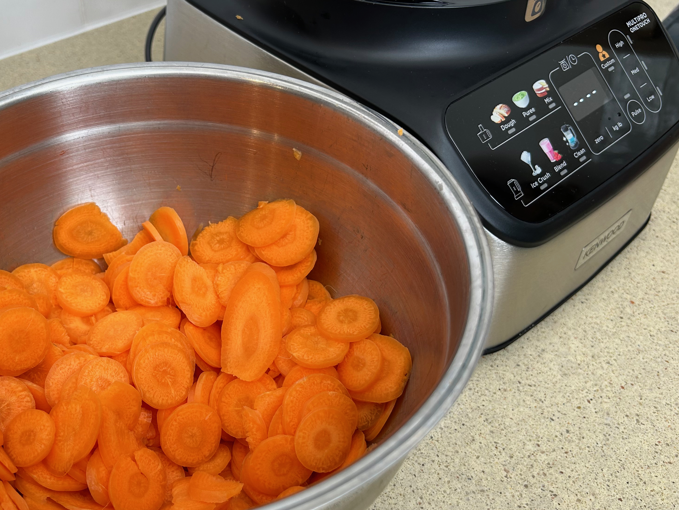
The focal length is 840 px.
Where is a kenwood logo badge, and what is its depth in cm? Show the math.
Location: (603, 239)
Edges: (573, 267), (632, 213)
Span in the image = sqrt((632 - 573)^2 + (267 - 213)^2) = 80 px
Actual span ≈ 4.3 cm
Distance from the camera = focal length * actual span / span in the image = 840 * 4.3 / 80 = 45.1 cm
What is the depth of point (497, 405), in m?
0.428
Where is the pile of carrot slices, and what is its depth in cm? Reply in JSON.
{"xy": [147, 372], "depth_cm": 37.3}
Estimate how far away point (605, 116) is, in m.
0.413
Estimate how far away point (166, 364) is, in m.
0.375
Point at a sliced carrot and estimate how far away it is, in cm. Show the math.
Location: (252, 323)
Edges: (243, 379), (262, 263)
Span in the image = sqrt((262 - 243)^2 + (379 - 263)^2) = 118 px
Actual span ≈ 5.3 cm
Distance from the camera = focal length * actual span / span in the image = 840 * 5.3 / 118 = 37.7 cm
